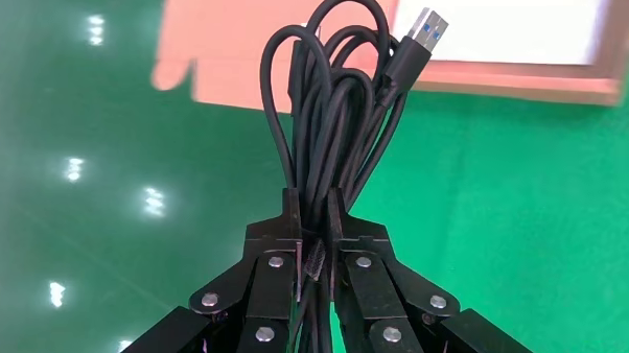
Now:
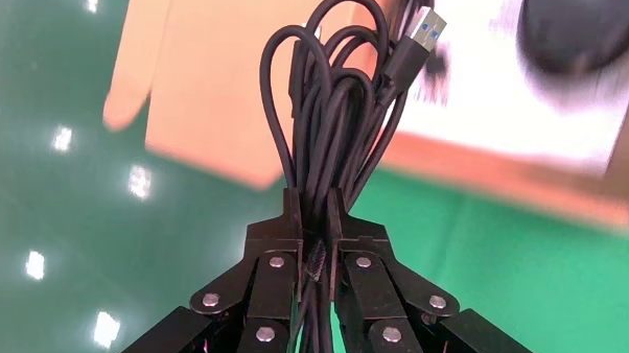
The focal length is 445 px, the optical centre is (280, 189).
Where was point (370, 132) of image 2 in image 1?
on the gripper
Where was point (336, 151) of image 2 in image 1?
on the gripper
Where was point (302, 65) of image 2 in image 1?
on the gripper
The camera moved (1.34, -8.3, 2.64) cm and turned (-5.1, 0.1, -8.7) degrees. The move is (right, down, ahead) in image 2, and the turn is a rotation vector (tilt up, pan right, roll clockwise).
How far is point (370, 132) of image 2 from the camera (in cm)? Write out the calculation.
Same point in image 1: it moves with the camera, so can't triangulate
Depth by eye ≈ 16.1 cm
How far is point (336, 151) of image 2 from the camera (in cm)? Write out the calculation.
Same point in image 1: it moves with the camera, so can't triangulate
Depth by eye ≈ 15.3 cm
